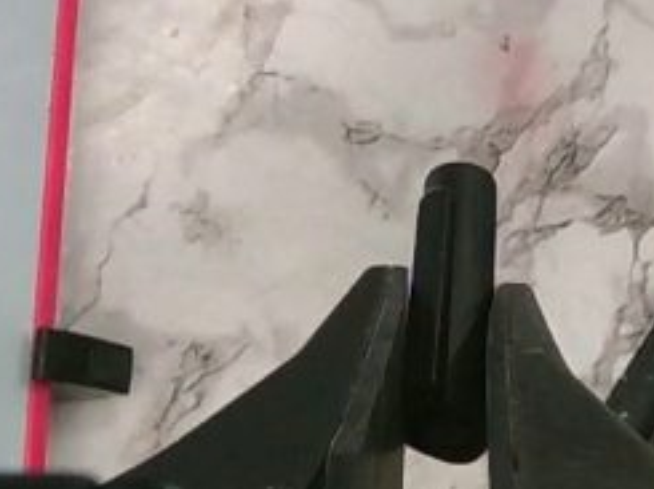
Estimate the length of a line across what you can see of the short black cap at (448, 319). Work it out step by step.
Actual size ~ 4.1 cm
Endpoints: (441, 460), (457, 164)
Apparent size = sqrt((457 - 441)**2 + (460 - 164)**2) = 296 px
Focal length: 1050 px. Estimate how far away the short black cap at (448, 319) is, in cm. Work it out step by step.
Distance = focal length * actual size / apparent size = 1050 * 4.1 / 296 = 14.5 cm
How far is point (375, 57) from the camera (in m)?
0.356
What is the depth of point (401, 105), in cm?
35.6
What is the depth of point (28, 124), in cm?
26.6
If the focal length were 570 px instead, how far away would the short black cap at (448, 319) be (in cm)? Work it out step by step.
Distance = focal length * actual size / apparent size = 570 * 4.1 / 296 = 7.9 cm
